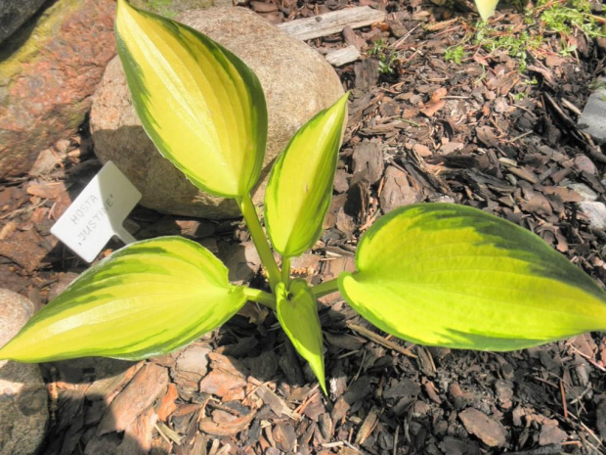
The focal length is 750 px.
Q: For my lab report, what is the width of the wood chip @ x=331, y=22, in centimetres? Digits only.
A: 2.0
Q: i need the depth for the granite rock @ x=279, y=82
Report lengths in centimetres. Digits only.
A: 59.8
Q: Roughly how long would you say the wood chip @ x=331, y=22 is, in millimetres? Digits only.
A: 110
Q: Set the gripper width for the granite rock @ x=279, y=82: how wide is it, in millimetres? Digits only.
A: 186
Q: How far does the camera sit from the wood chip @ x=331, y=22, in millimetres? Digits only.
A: 764
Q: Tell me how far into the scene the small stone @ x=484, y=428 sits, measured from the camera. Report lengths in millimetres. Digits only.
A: 504
